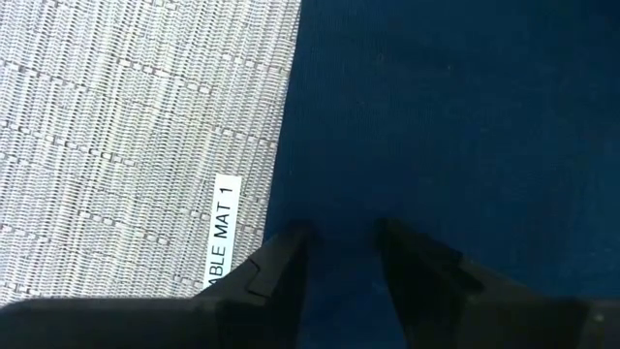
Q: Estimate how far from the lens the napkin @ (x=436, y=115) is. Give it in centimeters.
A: 10.6 centimeters
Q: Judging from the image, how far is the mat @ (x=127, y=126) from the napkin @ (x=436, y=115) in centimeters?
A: 10.6 centimeters
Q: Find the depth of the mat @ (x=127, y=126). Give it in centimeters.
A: 10.8 centimeters
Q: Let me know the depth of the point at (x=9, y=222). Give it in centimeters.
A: 11.2 centimeters
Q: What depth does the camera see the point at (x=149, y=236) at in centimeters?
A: 11.2 centimeters
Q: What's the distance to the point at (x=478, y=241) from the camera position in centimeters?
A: 11.0 centimeters
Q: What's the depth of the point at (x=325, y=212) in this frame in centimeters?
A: 10.8 centimeters
